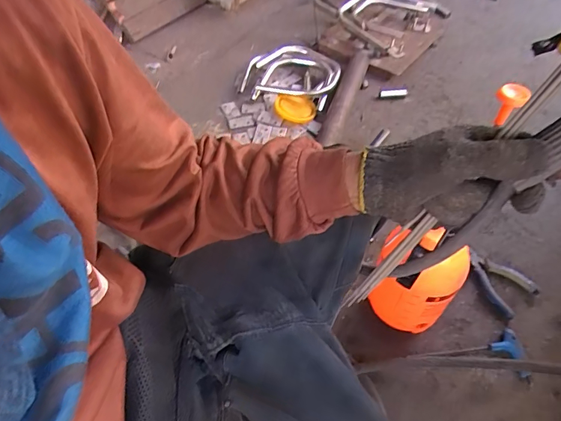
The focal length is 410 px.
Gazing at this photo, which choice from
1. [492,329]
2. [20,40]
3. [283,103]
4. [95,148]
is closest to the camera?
[20,40]

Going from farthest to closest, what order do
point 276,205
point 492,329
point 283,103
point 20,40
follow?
1. point 283,103
2. point 492,329
3. point 276,205
4. point 20,40

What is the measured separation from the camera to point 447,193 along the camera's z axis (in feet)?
1.047

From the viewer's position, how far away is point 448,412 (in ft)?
2.255

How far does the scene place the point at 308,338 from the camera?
16.99 inches

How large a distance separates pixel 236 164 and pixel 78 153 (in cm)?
14.7

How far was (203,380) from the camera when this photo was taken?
436mm

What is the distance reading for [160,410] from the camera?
1.206 ft

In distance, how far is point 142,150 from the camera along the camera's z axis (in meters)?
0.309

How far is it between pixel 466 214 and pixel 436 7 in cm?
140.2

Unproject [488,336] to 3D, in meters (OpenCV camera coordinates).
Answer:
(0.389, 0.235, 0.762)

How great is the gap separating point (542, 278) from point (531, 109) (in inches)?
27.33

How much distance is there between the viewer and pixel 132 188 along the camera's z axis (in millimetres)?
335

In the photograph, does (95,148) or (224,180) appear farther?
(224,180)

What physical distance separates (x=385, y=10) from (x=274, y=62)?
22.16 inches

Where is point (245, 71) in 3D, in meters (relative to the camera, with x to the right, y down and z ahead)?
(-0.104, -0.410, 1.200)

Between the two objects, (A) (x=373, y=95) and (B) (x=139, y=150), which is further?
(A) (x=373, y=95)

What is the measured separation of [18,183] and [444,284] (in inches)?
22.74

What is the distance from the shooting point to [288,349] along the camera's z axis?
431 millimetres

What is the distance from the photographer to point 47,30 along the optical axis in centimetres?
20.7

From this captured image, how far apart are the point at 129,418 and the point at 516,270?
791mm

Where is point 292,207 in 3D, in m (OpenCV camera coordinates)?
(0.011, -0.003, 0.369)
